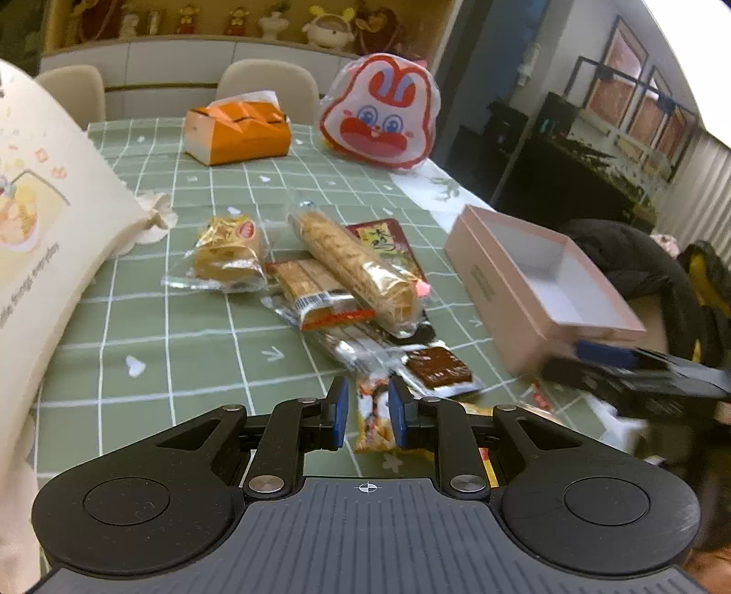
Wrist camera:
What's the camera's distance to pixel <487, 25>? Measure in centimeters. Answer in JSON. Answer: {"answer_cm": 217.5}
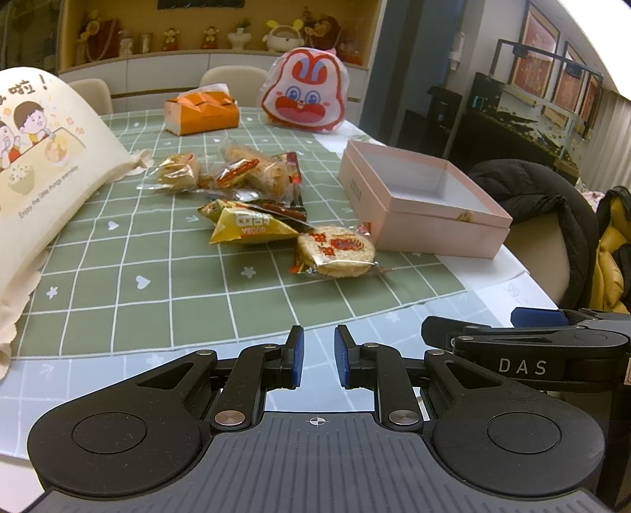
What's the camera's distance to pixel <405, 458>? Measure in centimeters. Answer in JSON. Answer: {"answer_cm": 4.6}
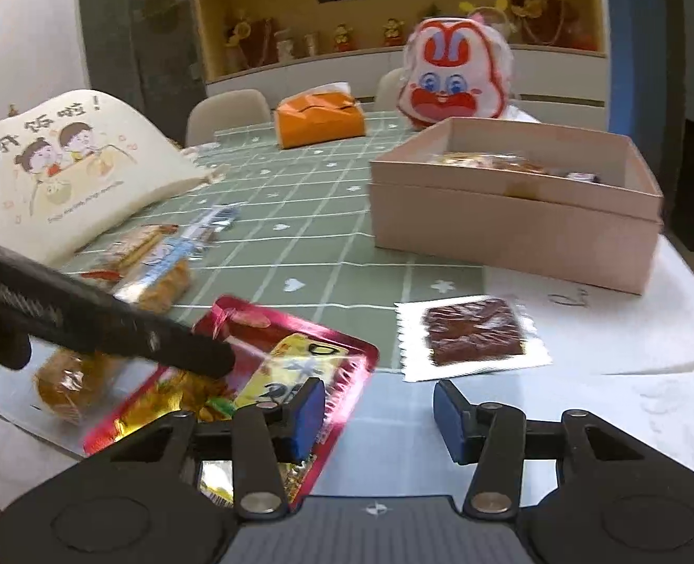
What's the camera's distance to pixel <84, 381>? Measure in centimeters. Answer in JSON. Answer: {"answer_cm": 17.7}
